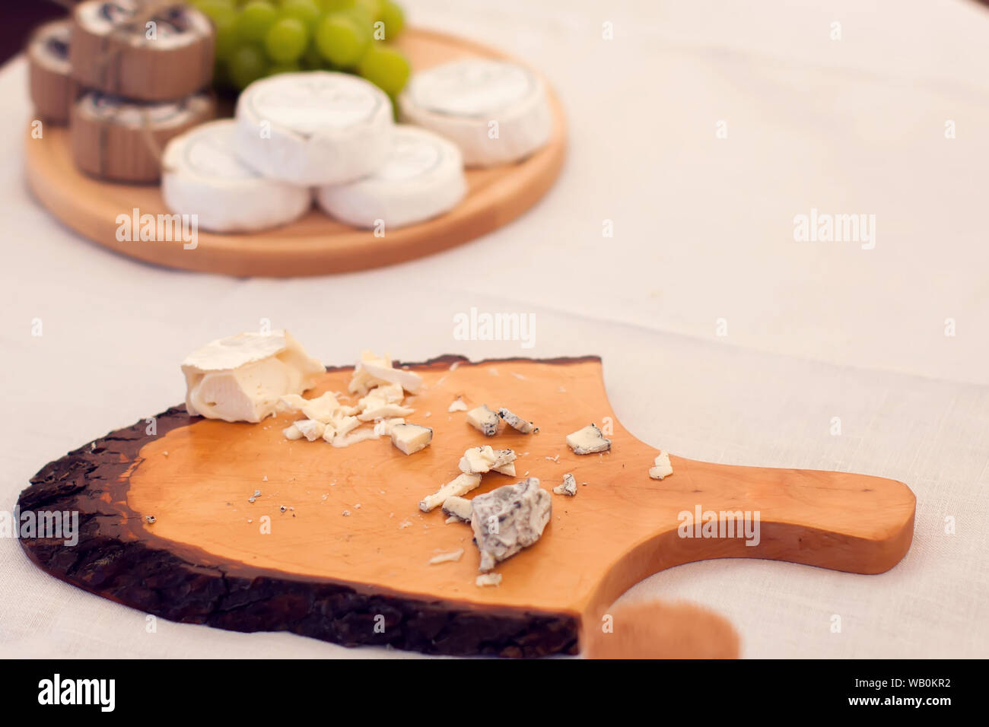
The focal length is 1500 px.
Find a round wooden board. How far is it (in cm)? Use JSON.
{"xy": [313, 226], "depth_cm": 81.4}
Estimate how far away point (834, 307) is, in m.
0.784
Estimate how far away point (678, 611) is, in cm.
59.3
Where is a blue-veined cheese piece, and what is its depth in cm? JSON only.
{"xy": [510, 519], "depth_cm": 58.0}
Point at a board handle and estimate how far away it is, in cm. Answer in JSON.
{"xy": [802, 515], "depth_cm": 60.4}
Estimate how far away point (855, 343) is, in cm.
75.4
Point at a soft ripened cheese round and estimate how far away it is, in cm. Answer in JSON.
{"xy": [313, 127], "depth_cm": 76.5}
